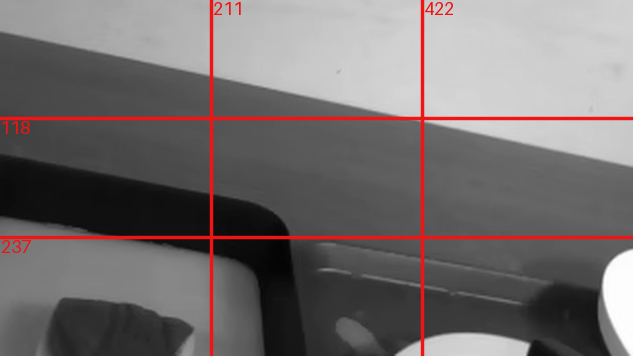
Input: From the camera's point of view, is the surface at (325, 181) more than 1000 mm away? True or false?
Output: false
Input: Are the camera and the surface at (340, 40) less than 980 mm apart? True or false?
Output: true
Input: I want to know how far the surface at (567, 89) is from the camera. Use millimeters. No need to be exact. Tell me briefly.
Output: 682 mm.
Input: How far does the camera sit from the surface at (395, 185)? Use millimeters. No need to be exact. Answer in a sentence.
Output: It's about 544 mm away.
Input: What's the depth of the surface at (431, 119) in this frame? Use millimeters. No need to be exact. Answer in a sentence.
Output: The surface at (431, 119) sits about 682 mm away.
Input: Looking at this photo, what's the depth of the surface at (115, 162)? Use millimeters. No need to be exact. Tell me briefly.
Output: Depth: 443 mm.
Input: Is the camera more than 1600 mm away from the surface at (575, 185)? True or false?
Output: false
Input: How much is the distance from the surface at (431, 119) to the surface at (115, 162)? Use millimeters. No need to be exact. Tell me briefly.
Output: Roughly 359 mm.
